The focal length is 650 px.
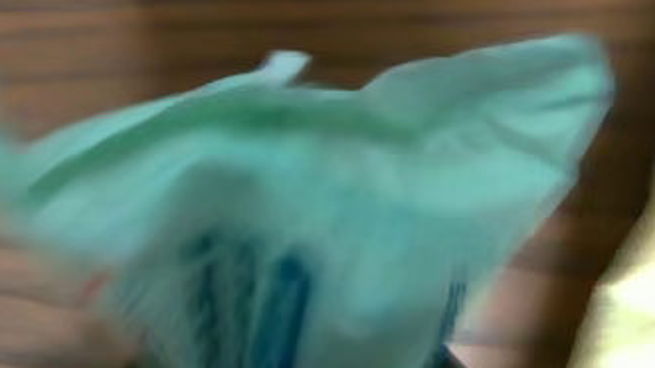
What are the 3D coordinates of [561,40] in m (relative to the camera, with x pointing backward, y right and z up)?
(-0.132, 0.047, 0.029)

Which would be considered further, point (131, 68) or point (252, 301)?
point (131, 68)

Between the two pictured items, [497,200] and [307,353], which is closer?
[307,353]

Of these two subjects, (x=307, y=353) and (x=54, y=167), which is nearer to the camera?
(x=307, y=353)

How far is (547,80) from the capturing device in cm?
13.2

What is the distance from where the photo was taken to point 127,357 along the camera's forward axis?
13.8cm

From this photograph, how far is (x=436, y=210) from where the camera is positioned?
0.128m

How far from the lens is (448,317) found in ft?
0.449

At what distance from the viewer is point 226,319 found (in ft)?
0.309

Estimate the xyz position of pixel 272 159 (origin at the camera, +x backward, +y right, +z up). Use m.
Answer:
(-0.119, -0.010, 0.005)

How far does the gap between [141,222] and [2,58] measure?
45mm

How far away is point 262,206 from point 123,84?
41 mm

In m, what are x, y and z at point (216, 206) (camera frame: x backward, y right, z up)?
(-0.114, -0.020, -0.004)

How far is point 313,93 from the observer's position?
0.128m

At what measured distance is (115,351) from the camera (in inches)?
5.43

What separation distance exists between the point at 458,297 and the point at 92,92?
8.6 centimetres

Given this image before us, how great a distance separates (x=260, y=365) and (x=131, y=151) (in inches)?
2.19

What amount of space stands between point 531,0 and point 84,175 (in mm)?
97

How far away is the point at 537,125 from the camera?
0.130 metres

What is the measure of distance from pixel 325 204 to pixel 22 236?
6.6 centimetres

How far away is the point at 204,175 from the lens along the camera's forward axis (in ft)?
0.391
